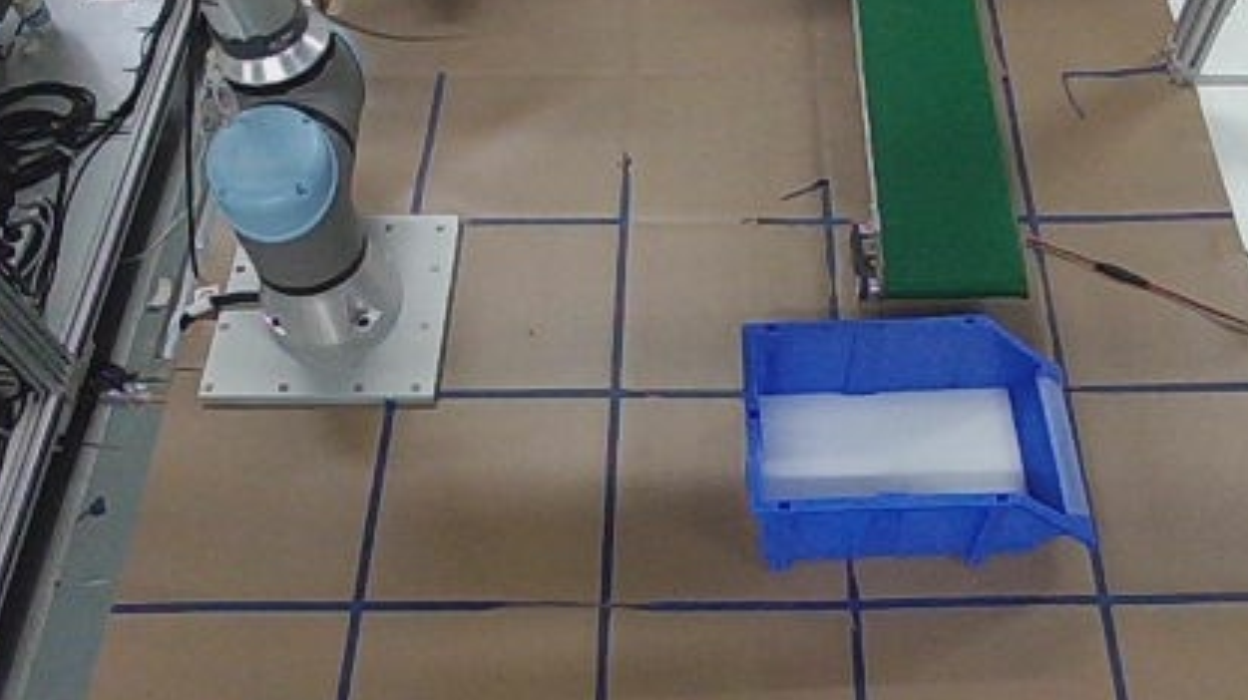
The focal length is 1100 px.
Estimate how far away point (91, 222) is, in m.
2.16
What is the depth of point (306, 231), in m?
1.05
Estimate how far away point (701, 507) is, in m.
1.11
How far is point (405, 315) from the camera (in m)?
1.22
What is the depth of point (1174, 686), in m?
1.02
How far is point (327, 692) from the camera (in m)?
1.02
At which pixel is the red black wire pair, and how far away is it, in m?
(1114, 273), 1.255 m
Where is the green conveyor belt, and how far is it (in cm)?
(941, 177), 123.6 cm
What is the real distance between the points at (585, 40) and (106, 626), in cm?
90.9
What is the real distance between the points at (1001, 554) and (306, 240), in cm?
73.9
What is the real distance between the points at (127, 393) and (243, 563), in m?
1.27
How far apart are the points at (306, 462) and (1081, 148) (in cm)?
97.4
